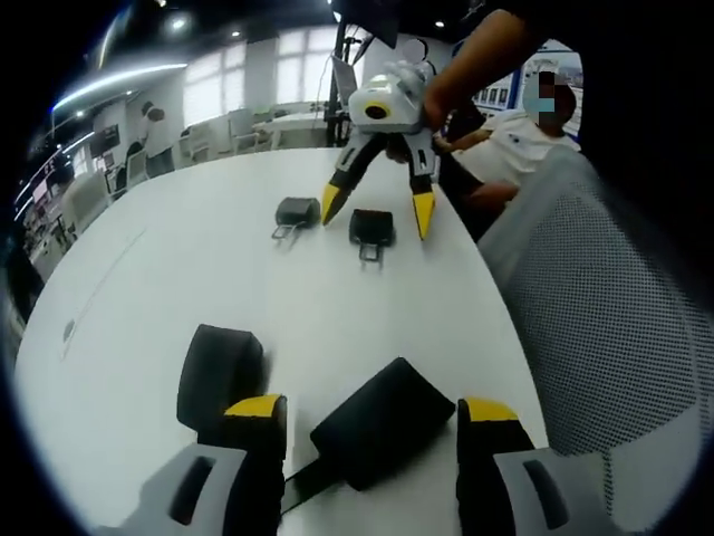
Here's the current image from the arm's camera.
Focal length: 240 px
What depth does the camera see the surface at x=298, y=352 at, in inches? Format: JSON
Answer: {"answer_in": 6}
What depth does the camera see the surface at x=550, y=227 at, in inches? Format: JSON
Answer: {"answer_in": 7}
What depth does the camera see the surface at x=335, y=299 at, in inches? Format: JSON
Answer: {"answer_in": 8}
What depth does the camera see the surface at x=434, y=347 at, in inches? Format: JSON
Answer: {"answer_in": 7}
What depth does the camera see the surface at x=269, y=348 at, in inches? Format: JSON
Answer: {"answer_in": 6}
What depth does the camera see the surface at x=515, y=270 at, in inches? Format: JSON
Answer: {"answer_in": 9}
